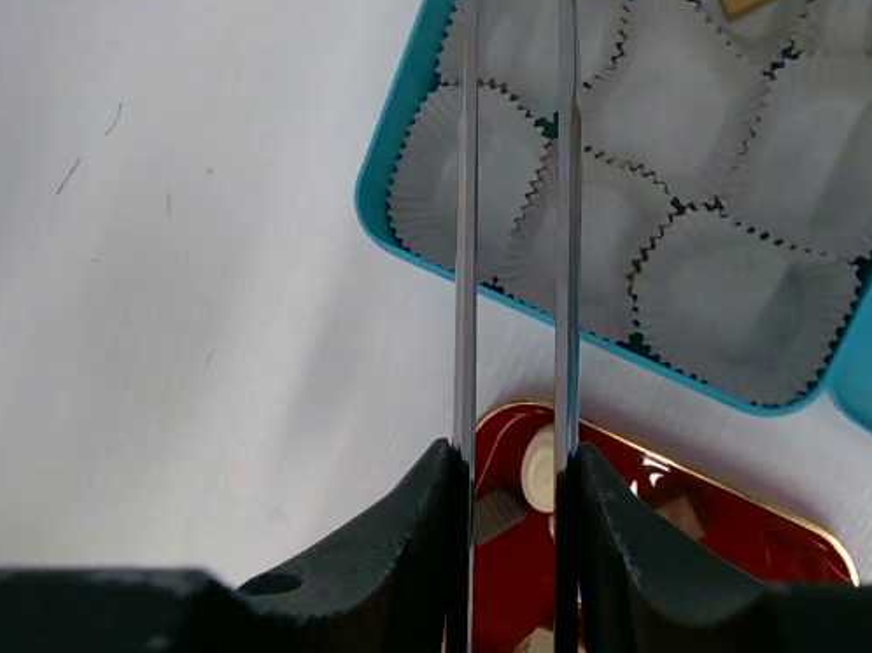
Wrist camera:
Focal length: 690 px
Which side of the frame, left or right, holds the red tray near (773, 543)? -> Right.
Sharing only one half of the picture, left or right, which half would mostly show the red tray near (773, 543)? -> Right.
